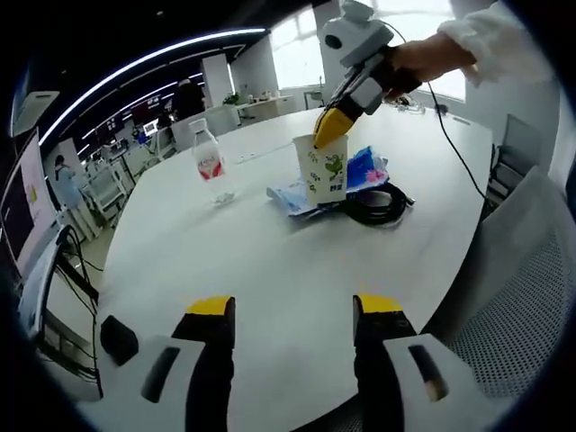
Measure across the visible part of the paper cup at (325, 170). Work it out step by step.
Actual size ≈ 5.3 cm
Edges: (301, 170), (346, 171)
Size in pixels = √((346 − 301)² + (171 − 170)²) = 45 px
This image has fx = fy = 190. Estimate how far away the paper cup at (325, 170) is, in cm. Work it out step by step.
Distance from the camera = focal length × actual size / size in pixels = 190 × 5.3 / 45 = 22.4 cm
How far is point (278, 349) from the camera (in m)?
0.150
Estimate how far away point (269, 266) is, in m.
0.235
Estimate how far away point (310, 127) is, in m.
0.757
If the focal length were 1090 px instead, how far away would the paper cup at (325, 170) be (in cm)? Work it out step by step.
Distance from the camera = focal length × actual size / size in pixels = 1090 × 5.3 / 45 = 128.4 cm
